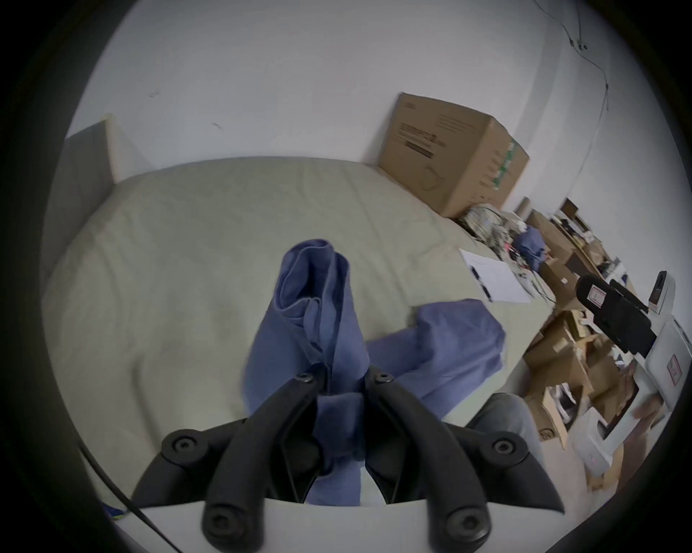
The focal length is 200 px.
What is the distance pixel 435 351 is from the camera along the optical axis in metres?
0.29

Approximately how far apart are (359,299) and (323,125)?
3.178ft

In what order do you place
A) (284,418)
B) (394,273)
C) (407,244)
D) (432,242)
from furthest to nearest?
(432,242), (407,244), (394,273), (284,418)

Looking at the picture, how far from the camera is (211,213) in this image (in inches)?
17.59

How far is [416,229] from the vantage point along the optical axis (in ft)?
2.09

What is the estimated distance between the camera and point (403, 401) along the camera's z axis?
0.07 meters

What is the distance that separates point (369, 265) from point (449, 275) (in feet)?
0.77

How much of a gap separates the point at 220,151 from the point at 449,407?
4.031 ft

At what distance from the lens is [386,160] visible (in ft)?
3.49

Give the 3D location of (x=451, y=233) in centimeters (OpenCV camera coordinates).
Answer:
(39.7, -16.7, 70.1)

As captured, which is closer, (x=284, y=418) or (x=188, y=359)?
(x=284, y=418)

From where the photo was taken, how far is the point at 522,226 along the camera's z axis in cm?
88.1

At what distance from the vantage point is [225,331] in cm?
26.7

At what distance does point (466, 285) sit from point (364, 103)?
1031 mm

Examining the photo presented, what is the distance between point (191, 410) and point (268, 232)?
1.269ft

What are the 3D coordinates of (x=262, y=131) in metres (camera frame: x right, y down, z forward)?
(-0.406, -0.706, 0.769)

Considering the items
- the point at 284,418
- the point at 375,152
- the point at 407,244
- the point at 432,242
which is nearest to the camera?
the point at 284,418

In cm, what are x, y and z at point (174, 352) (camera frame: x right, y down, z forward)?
(-24.9, 10.9, 21.6)

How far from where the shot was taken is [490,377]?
0.31 metres

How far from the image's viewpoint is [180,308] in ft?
0.86

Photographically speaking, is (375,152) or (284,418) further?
(375,152)

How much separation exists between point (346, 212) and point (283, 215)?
18.5cm
